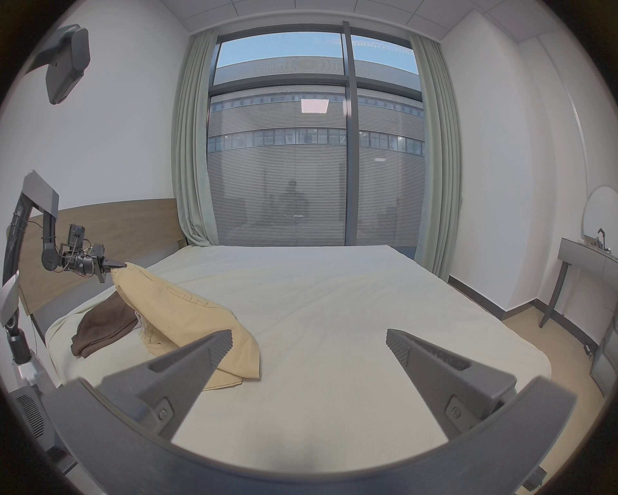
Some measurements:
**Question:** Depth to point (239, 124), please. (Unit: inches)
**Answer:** 51.2 inches

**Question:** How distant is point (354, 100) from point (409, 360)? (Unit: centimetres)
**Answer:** 177.9 centimetres

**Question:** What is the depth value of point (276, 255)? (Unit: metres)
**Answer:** 1.196 metres

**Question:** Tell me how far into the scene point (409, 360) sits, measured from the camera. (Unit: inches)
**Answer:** 2.7 inches

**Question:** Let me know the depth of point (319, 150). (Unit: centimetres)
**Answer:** 140.9 centimetres

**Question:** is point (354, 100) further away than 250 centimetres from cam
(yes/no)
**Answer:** no

